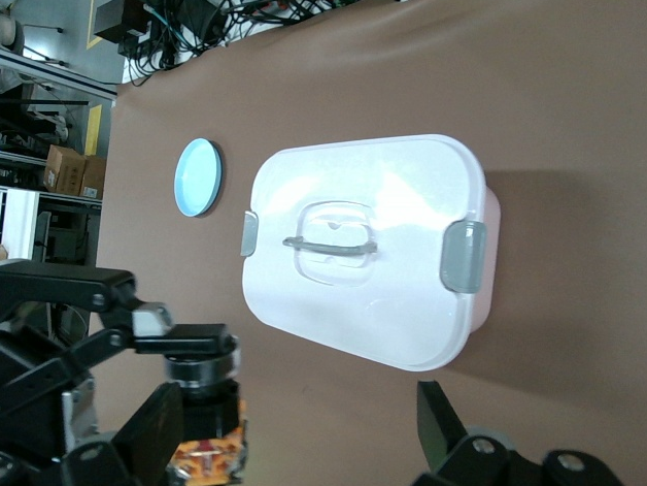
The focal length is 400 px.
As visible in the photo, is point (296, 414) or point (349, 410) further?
point (296, 414)

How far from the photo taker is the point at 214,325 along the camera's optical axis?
0.170m

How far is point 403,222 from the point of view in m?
0.404

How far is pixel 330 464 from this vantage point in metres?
0.632

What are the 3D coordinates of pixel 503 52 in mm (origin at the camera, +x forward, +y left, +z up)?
(501, -228, 242)

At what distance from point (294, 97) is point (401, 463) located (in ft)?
2.093

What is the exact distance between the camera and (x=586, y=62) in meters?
0.439

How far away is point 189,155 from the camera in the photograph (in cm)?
97.2

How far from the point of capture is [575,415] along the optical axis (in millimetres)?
421

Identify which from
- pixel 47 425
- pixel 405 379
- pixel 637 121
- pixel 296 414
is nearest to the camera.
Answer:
pixel 47 425

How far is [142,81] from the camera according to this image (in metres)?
1.203

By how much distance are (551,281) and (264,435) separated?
566 millimetres

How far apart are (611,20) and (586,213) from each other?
0.688 feet

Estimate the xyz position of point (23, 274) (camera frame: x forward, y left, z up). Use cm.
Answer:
(15.9, 12.1, -1.3)

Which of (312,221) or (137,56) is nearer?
(312,221)

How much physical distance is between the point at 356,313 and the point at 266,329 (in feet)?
1.189

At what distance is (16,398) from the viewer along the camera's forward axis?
160 mm

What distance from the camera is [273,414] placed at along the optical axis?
728 mm

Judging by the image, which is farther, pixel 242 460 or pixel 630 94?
pixel 630 94

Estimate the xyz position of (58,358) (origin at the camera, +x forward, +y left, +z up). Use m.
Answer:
(0.159, 0.107, -0.046)

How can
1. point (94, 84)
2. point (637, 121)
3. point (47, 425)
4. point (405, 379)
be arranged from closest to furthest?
point (47, 425) → point (637, 121) → point (405, 379) → point (94, 84)

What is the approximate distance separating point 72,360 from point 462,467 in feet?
0.493
